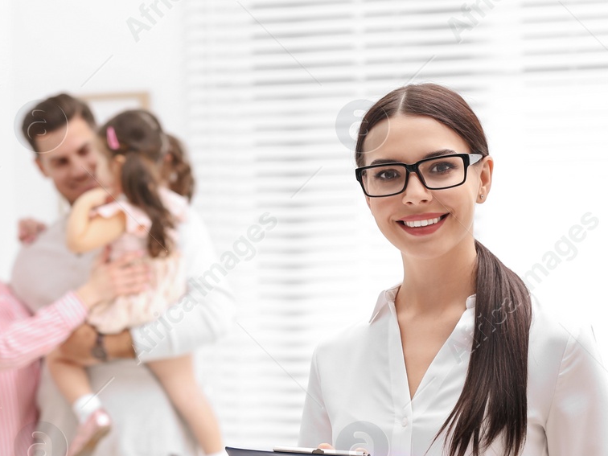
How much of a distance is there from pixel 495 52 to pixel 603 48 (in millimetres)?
367

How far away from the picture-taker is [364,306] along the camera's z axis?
24.0 ft

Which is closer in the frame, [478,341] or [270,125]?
[478,341]

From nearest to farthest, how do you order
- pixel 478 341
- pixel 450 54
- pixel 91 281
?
pixel 478 341 < pixel 91 281 < pixel 450 54

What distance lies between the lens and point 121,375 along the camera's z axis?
5.57 metres

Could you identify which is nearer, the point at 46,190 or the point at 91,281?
the point at 91,281

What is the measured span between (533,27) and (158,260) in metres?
2.02

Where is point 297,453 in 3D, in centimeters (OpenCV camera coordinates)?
(-1, 28, 258)

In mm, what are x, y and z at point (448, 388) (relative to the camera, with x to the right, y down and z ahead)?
(193, 215, 2844)

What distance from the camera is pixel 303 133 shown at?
24.4 ft

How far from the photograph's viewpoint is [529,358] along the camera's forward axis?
2758 mm

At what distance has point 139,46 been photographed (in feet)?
25.5

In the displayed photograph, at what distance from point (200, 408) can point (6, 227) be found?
2716 mm

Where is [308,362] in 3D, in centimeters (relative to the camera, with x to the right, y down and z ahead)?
(2, 48, 754)

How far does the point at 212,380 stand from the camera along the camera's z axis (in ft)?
24.7

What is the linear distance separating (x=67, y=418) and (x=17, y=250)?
2.76m

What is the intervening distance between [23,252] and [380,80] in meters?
1.72

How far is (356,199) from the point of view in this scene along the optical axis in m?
7.34

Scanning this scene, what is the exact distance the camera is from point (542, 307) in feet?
9.46

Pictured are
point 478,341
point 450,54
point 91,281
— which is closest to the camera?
point 478,341

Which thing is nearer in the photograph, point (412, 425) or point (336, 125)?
point (412, 425)

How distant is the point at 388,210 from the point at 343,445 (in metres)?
0.36

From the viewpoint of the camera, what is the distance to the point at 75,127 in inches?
229
